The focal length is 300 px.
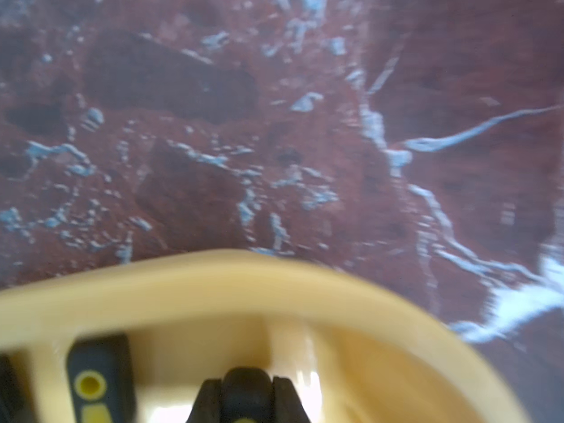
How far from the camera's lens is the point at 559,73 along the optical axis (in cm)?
12.1

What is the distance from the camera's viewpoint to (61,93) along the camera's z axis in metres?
0.086

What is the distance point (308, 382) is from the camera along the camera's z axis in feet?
0.347

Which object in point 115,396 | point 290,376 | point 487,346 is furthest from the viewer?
point 487,346

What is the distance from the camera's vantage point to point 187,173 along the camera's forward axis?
0.314 ft

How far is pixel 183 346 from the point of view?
0.315ft

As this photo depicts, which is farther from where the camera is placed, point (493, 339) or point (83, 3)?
point (493, 339)

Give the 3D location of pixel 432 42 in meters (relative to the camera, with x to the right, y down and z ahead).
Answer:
(0.049, -0.053, 0.109)

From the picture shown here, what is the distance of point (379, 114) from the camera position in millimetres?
108

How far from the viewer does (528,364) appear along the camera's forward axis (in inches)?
5.14

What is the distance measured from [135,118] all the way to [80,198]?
0.098 ft

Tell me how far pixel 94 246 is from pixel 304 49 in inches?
3.58

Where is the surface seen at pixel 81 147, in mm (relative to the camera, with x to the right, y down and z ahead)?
(-63, -19, 88)

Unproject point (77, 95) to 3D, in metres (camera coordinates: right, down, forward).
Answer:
(-0.063, -0.034, 0.087)

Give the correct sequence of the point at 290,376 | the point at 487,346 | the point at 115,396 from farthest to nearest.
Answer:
the point at 487,346
the point at 290,376
the point at 115,396

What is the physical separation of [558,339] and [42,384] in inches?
7.53

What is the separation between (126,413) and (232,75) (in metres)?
0.102

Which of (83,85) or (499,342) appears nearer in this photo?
(83,85)

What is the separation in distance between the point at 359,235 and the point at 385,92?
0.150ft

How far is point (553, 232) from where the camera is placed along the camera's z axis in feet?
0.416

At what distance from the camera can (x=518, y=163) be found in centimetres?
12.1

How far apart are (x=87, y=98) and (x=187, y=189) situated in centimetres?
4.0
